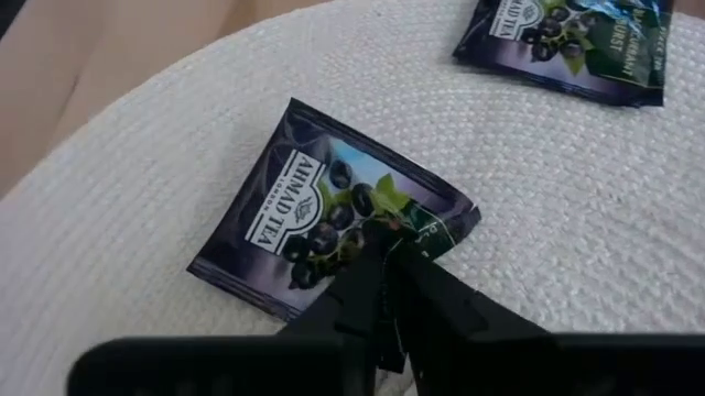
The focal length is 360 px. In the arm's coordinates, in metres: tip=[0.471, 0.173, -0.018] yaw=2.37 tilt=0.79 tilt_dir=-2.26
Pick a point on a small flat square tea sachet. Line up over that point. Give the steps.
Small flat square tea sachet: at (332, 209)
Spot straight below the gripper: (392, 259)
Error right in the picture ≈ -0.017 m
Error up in the picture ≈ 0.009 m
Picture right, in the arm's axes = (cos(yaw), sin(yaw)) = (cos(2.37), sin(2.37)) = (-0.717, 0.697)
Picture up, in the arm's axes = (-sin(yaw), cos(yaw)) = (-0.697, -0.717)
Move = error right * picture right + error up * picture up = -0.017 * (-0.717, 0.697) + 0.009 * (-0.697, -0.717) = (0.006, -0.018) m
Target = tip + move = (0.471, 0.173) + (0.006, -0.018) = (0.477, 0.155) m
Length of the move = sqrt(0.006^2 + (-0.018)^2) = 0.019 m
Lined up already (within 0.02 m)? 0.019 < 0.02, so yes
